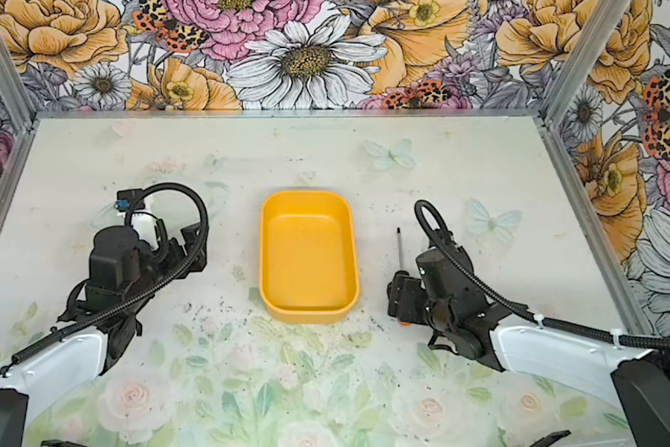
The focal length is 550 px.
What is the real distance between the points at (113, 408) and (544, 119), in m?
1.073
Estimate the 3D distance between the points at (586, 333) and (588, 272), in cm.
53.2
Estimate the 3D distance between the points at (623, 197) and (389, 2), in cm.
57.7
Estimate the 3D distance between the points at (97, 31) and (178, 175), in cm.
32.9
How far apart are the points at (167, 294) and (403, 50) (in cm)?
68.0
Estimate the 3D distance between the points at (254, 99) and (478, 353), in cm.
75.4
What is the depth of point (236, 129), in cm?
122.1
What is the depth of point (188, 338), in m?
0.913
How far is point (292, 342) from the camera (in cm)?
90.5
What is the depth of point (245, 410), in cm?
83.6
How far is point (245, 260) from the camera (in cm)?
100.6
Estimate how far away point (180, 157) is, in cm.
116.3
